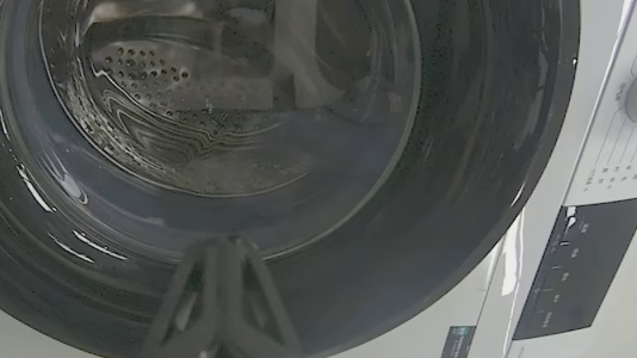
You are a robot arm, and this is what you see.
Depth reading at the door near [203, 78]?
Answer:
0.469 meters
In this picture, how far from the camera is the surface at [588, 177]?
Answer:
0.517 meters
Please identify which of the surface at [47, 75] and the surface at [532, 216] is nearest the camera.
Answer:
the surface at [47, 75]
